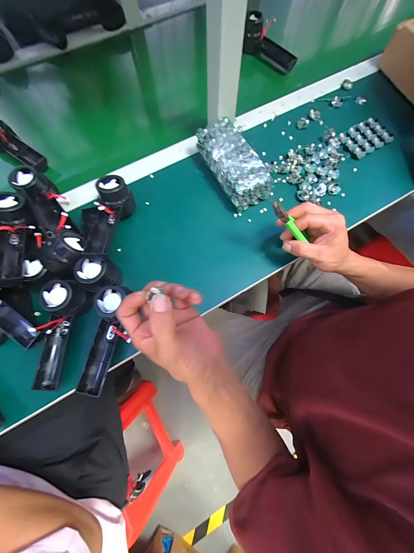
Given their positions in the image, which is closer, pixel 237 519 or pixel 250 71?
pixel 237 519

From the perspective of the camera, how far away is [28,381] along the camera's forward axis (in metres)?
0.35

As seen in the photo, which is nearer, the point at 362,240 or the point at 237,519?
the point at 237,519

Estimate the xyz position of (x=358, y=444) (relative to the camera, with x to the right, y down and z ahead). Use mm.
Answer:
(130, 145, 171)

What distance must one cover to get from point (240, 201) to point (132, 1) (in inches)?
23.37

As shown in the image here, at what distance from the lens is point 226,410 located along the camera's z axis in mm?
246

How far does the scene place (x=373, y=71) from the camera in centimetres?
52.2

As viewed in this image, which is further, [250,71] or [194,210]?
[250,71]

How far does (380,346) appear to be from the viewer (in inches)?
8.48

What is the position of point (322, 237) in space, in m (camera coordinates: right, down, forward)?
(0.178, -0.058, 0.321)

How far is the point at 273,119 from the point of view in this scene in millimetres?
476

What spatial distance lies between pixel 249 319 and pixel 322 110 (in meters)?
0.51

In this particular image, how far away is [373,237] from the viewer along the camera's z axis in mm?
718

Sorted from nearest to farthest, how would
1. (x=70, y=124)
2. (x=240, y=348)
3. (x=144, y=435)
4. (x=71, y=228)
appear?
(x=71, y=228)
(x=240, y=348)
(x=144, y=435)
(x=70, y=124)

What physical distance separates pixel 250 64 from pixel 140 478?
1099mm

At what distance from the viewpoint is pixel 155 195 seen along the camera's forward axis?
43.0cm

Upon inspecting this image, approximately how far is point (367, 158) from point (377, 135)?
6.1 cm

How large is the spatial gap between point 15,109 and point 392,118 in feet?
7.04

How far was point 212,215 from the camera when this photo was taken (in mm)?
415

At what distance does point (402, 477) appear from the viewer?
0.13 m

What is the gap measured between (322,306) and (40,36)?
92.3 cm

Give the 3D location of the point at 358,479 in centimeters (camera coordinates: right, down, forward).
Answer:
(11.8, 15.9, 15.3)

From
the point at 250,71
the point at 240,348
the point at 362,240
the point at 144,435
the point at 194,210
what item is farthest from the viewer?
the point at 144,435
